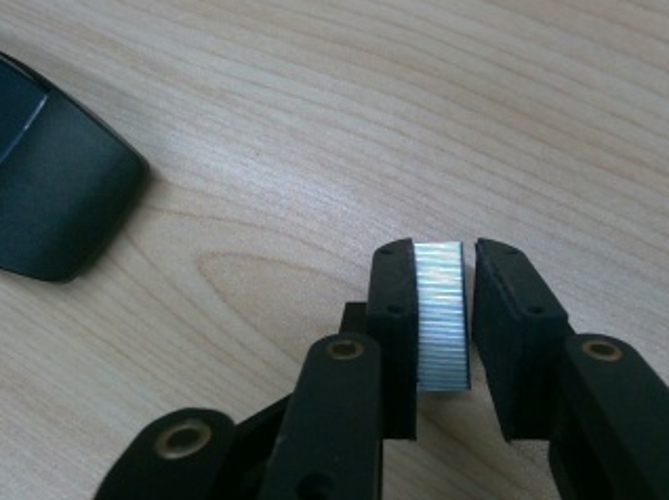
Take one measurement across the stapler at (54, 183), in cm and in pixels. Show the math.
Real size ≈ 5.0 cm
Edges: (54, 85), (54, 280)
Size in the image = 280 − 85 = 195 px
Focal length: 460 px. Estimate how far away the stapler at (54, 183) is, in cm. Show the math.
Depth = focal length × real size ÷ size in the image = 460 × 5.0 ÷ 195 = 11.8 cm
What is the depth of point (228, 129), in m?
0.130
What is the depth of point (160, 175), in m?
0.128
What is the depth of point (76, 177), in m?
0.115
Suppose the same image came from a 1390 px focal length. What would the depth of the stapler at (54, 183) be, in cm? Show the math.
Depth = focal length × real size ÷ size in the image = 1390 × 5.0 ÷ 195 = 35.6 cm
